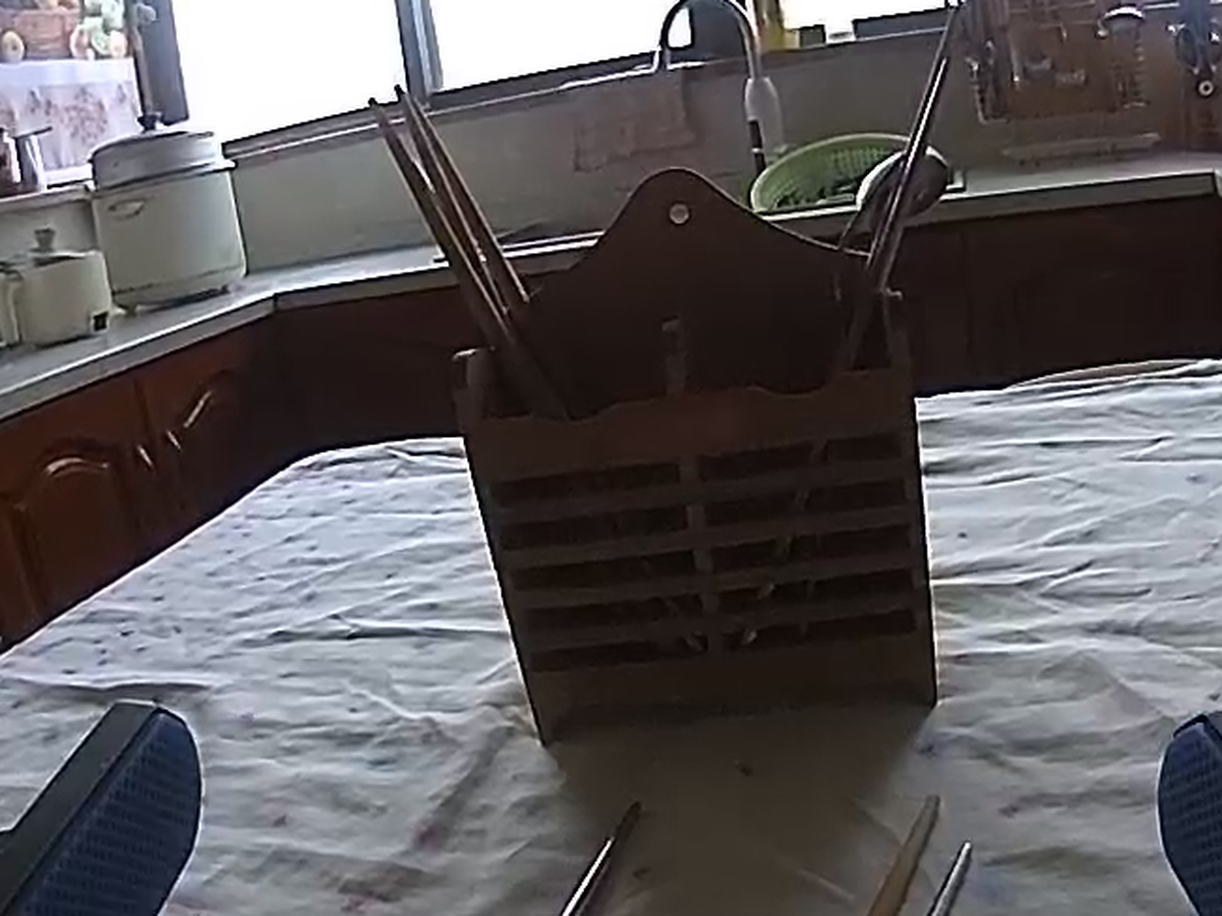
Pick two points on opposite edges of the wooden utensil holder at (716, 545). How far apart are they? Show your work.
Physical size ~ 19.4 cm
Edge pixels: (690, 172), (717, 711)
Size in pixels = sqrt((717 - 690)**2 + (711 - 172)**2) = 540 px
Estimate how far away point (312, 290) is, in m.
1.781
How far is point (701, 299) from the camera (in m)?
0.421
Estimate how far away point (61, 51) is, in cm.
222.9
